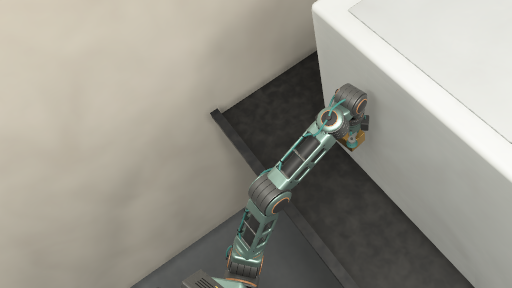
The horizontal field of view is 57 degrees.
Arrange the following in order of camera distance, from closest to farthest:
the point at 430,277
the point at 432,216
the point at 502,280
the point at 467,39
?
the point at 467,39 → the point at 502,280 → the point at 432,216 → the point at 430,277

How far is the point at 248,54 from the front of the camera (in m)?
1.975

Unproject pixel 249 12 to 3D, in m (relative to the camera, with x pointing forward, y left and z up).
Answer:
(1.814, 0.025, 0.505)

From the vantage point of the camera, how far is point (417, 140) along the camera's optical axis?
4.152 ft

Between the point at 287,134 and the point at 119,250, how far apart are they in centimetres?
112.9

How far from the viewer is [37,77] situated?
149.8 cm

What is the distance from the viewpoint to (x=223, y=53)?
6.197 ft

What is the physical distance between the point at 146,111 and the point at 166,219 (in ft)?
2.724

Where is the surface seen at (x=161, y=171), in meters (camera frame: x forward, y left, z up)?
(2.197, 0.439, -0.128)

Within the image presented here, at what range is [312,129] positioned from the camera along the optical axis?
123.6 centimetres

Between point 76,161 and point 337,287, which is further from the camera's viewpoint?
point 337,287

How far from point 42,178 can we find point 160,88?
56.7 cm

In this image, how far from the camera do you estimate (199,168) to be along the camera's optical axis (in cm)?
235.3

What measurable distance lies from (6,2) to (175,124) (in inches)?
33.99

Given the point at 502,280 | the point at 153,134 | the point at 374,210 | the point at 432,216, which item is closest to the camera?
the point at 502,280

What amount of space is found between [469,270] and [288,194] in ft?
2.240

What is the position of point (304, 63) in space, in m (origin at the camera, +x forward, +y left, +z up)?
(2.181, -0.224, 0.372)

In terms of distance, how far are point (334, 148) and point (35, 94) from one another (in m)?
1.124

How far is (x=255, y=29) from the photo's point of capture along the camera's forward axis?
189.6 centimetres

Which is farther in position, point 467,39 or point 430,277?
point 430,277

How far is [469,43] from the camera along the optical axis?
3.830 feet

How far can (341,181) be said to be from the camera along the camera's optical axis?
1851mm

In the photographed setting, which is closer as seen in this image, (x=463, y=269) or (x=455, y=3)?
(x=455, y=3)
